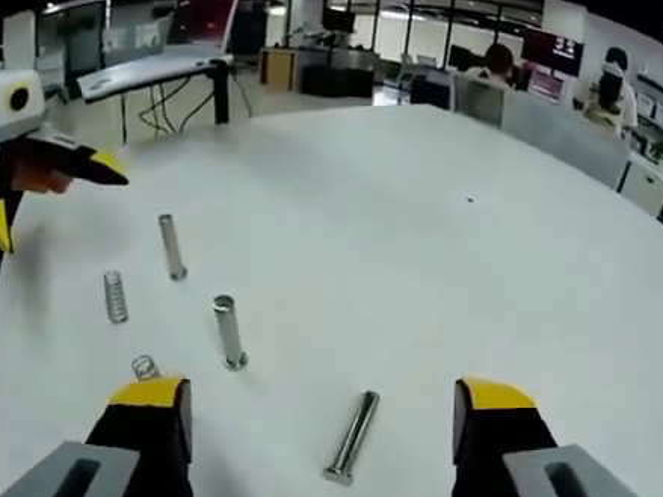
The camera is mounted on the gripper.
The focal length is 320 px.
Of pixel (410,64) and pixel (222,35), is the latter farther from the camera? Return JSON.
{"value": false}
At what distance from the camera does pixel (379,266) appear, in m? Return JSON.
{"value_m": 0.287}
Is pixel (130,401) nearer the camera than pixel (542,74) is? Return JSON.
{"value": true}
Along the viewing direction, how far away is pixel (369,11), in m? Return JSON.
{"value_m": 4.544}
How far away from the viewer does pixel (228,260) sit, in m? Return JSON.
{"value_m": 0.275}
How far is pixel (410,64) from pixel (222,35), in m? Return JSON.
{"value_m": 5.115}
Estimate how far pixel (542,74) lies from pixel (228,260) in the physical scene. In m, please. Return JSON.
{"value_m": 3.614}
